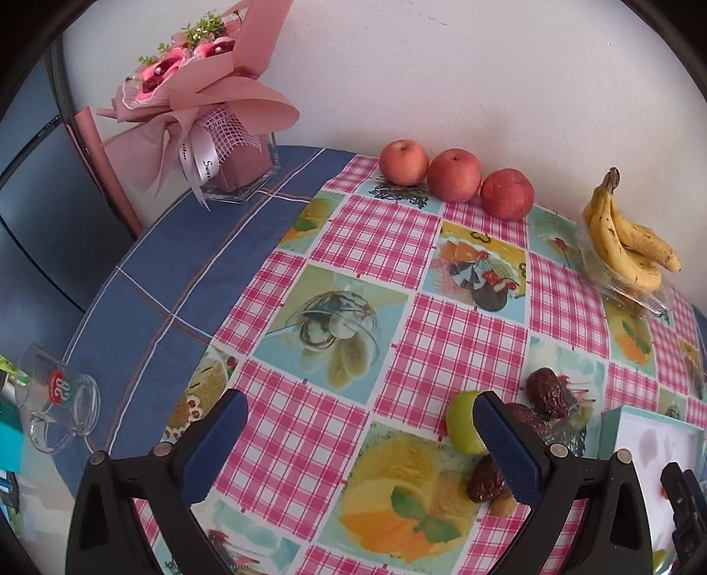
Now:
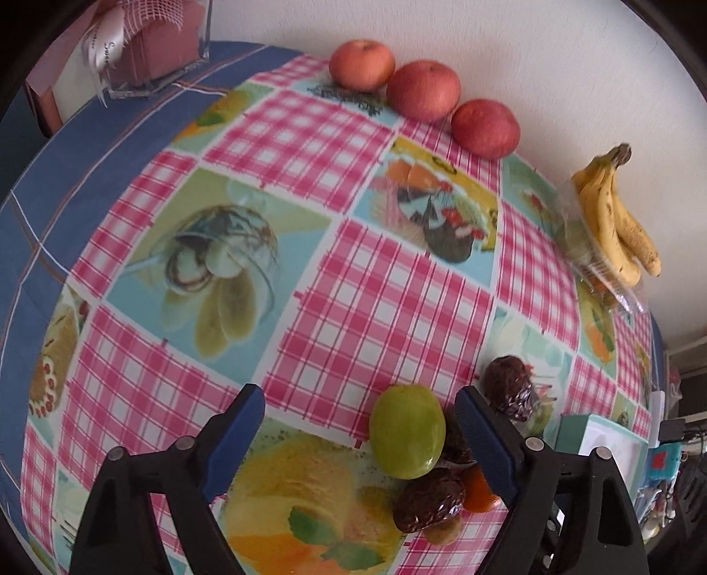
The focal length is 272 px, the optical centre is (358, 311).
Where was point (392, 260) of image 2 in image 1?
[452, 316]
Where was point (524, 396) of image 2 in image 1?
[554, 394]
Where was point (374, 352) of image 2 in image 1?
[446, 377]
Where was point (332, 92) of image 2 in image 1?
[388, 191]
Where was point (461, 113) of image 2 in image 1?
[485, 188]
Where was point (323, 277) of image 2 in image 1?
[408, 333]
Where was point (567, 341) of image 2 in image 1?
[597, 352]
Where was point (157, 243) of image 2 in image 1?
[289, 318]
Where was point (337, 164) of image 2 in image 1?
[405, 254]
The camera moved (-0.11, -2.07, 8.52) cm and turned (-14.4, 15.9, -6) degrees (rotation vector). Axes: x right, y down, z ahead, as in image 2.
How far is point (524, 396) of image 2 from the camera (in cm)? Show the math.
Same point in image 1: (554, 394)
Lens distortion: too large to triangulate
Depth ≈ 14.3 cm
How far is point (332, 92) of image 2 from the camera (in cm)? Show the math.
Same point in image 1: (388, 191)
Lens distortion: too large to triangulate
Depth ≈ 21.1 cm
